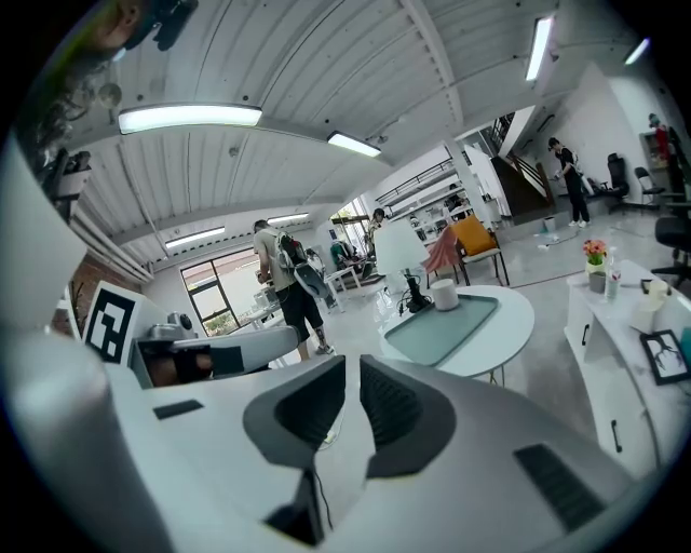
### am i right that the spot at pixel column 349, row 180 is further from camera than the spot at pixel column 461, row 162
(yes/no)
yes

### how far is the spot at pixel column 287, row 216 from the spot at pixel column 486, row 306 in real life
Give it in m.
4.13

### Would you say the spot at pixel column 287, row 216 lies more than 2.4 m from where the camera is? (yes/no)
yes

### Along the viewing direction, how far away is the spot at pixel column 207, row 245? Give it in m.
3.52

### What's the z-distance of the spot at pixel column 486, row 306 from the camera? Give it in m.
0.43

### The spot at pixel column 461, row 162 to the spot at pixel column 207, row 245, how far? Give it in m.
6.40

